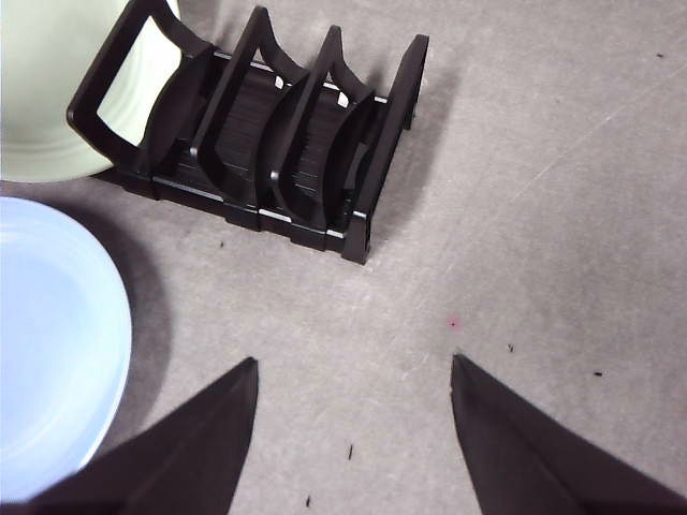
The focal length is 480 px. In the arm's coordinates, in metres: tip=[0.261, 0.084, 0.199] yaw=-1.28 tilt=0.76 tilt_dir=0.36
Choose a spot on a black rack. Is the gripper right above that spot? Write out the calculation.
Black rack: pixel (320, 155)
Where the gripper would land: (370, 418)
Offset right in the image ≈ -0.032 m
Offset up in the image ≈ 0.170 m
Image right, in the arm's axes = (cos(yaw), sin(yaw)) = (cos(-1.28), sin(-1.28)) = (0.287, -0.958)
Image up, in the arm's axes = (-sin(yaw), cos(yaw)) = (0.958, 0.287)
Move = offset right × image right + offset up × image up = -0.032 × (0.287, -0.958) + 0.170 × (0.958, 0.287) = (0.154, 0.079) m
New position = tip + move = (0.261, 0.084) + (0.154, 0.079) = (0.415, 0.163) m
Length of the move = √(0.154² + 0.079²) = 0.173 m
Lined up (within 0.02 m)? 0.173 ≥ 0.02, so no
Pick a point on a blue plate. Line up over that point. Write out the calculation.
Blue plate: pixel (66, 321)
Where the gripper would land: (370, 418)
Offset right in the image ≈ -0.186 m
Offset up in the image ≈ 0.056 m
Image right, in the arm's axes = (cos(yaw), sin(yaw)) = (cos(-1.28), sin(-1.28)) = (0.287, -0.958)
Image up, in the arm's axes = (-sin(yaw), cos(yaw)) = (0.958, 0.287)
Move = offset right × image right + offset up × image up = -0.186 × (0.287, -0.958) + 0.056 × (0.958, 0.287) = (0.000, 0.194) m
New position = tip + move = (0.261, 0.084) + (0.000, 0.194) = (0.261, 0.278) m
Length of the move = √(0.000² + 0.194²) = 0.194 m
Lined up already (within 0.02 m)? 0.194 ≥ 0.02, so no
